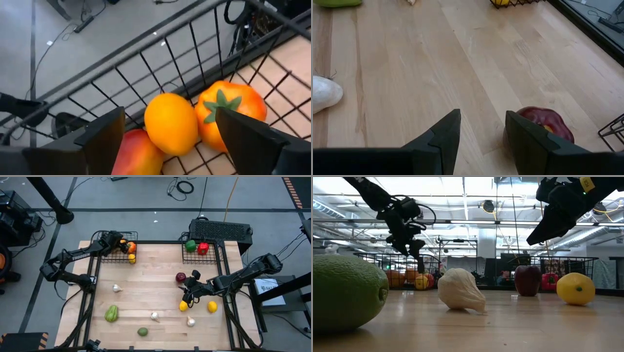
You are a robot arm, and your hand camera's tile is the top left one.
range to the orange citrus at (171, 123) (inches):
6.1
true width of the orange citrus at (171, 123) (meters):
0.056
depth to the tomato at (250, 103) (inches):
6.3
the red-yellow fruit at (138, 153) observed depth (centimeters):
17.0
